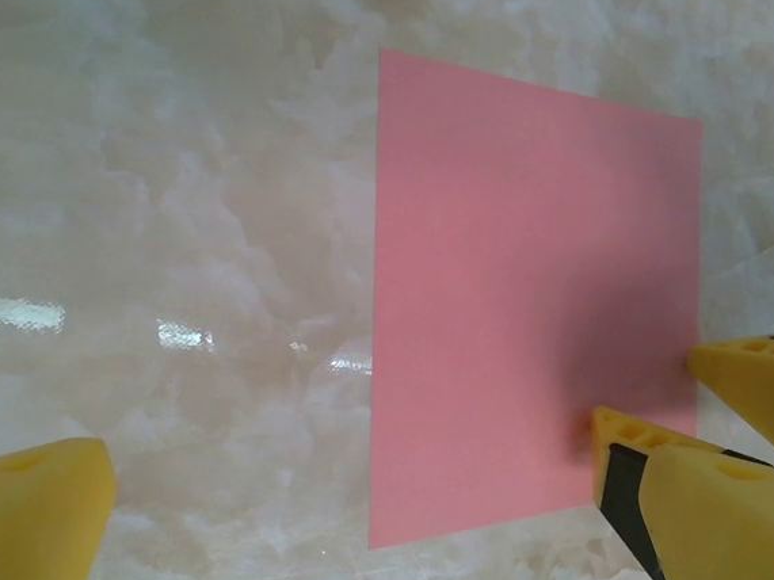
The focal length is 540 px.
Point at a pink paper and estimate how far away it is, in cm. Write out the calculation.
Position in the image: (537, 208)
Edges: (530, 515), (540, 87)
Size in pixels = √((540 − 530)² + (515 − 87)²) = 428 px
True size ≈ 18.9 cm
Distance = focal length × true size / size in pixels = 540 × 18.9 / 428 = 23.8 cm
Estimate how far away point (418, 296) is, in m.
0.209
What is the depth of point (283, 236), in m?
0.187
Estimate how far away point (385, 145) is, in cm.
20.3
